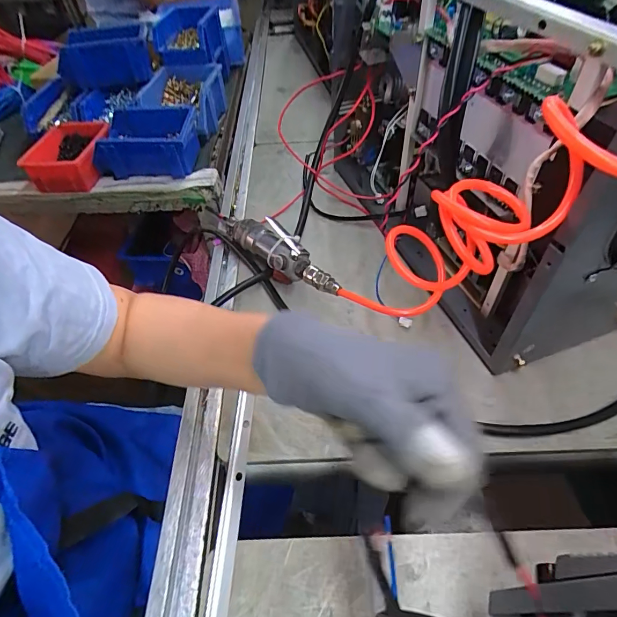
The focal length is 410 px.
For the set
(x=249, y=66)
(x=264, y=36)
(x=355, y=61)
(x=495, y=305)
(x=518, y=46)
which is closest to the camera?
(x=518, y=46)

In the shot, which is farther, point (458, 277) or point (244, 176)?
point (244, 176)

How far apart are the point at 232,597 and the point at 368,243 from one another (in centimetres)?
45.9

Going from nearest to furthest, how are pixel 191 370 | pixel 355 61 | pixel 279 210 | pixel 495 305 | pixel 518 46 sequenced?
1. pixel 191 370
2. pixel 518 46
3. pixel 495 305
4. pixel 355 61
5. pixel 279 210

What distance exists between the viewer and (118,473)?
45.1 centimetres

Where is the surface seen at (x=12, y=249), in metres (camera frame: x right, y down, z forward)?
(-0.183, -0.036, 0.252)

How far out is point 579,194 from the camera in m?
0.288

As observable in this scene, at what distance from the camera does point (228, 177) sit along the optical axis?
74.1 cm

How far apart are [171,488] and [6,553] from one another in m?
0.155

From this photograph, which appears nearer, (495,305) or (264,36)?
(495,305)

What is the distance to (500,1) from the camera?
37.4cm

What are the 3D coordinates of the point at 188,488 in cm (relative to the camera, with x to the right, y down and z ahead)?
(-11.4, 17.2, 39.1)

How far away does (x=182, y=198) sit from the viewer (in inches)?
26.11

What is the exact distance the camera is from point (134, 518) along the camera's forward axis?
0.413 meters

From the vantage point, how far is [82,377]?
0.631 m

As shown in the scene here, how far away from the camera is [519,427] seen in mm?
405

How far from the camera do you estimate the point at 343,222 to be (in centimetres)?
62.5

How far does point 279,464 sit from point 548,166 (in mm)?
364

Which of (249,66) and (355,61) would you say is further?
(249,66)

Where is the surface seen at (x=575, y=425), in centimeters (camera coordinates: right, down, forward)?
(26.3, 11.6, 40.4)

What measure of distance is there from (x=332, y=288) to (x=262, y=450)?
0.620ft

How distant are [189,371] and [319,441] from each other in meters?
0.161

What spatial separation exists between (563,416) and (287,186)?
20.57 inches
